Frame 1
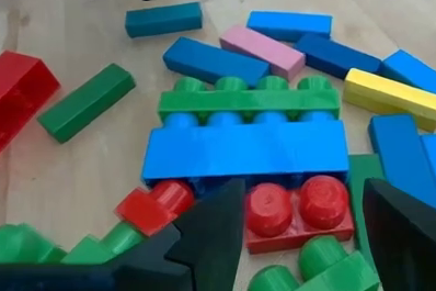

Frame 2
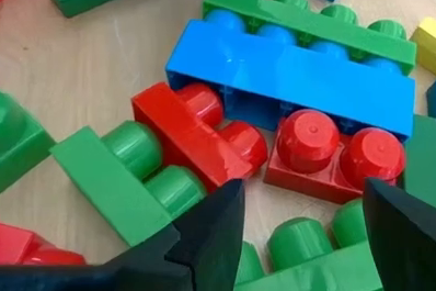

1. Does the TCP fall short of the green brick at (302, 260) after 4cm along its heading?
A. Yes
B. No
B
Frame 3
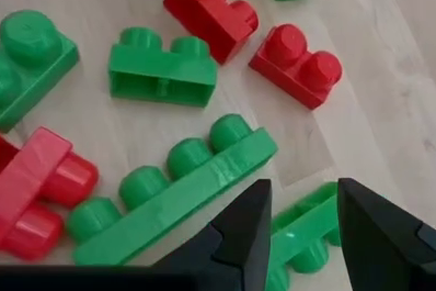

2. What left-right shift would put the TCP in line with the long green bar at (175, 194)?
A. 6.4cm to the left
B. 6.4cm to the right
A
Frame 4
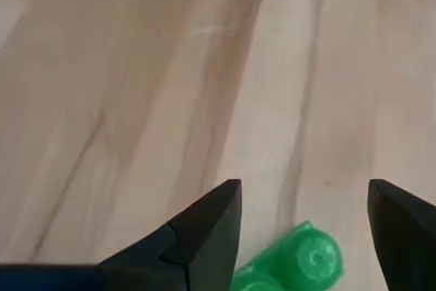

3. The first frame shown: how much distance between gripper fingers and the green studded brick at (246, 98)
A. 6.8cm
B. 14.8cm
B
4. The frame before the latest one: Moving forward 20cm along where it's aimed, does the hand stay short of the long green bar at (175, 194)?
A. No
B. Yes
A
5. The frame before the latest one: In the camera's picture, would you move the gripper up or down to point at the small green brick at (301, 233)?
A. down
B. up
A
